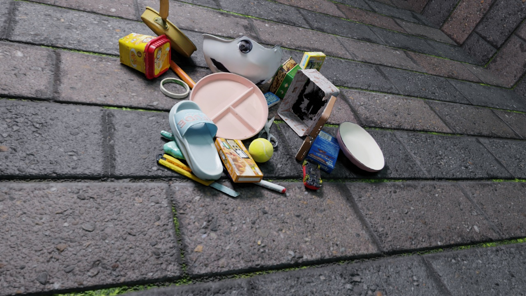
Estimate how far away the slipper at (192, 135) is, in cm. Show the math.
Edges: (178, 102), (219, 178)
True span across the view ≈ 21.3 cm
Apparent span = √((219 − 178)² + (178 − 102)²) = 86 px
Focal length ≈ 380 px
Distance from the camera = focal length × true span / apparent span = 380 × 21.3 / 86 = 94.1 cm
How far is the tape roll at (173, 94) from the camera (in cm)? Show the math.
Edges: (160, 84), (189, 92)
True span across the view ≈ 9.1 cm
Apparent span = √((189 − 160)² + (92 − 84)²) = 30 px
Distance from the camera = focal length × true span / apparent span = 380 × 9.1 / 30 = 115.3 cm
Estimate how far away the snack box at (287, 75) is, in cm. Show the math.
Edges: (295, 61), (274, 93)
True span across the view ≈ 13.4 cm
Apparent span = √((295 − 274)² + (93 − 61)²) = 38 px
Distance from the camera = focal length × true span / apparent span = 380 × 13.4 / 38 = 134.0 cm
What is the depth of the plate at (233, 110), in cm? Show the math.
Edges: (189, 100), (266, 100)
True span across the view ≈ 22.0 cm
Apparent span = 266 − 189 = 77 px
Distance from the camera = focal length × true span / apparent span = 380 × 22.0 / 77 = 108.6 cm
